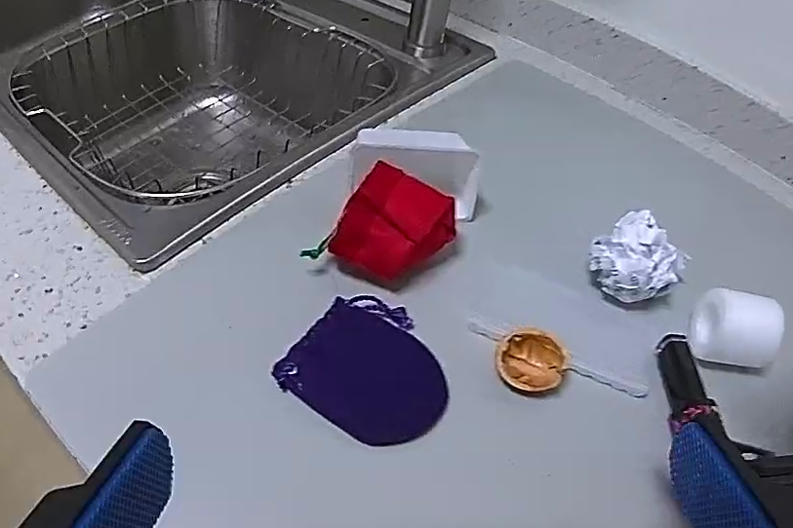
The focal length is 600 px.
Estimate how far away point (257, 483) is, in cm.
24.5
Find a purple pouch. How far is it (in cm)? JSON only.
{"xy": [369, 383], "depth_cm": 28.3}
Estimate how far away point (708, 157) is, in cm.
49.4
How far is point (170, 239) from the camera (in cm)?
33.0
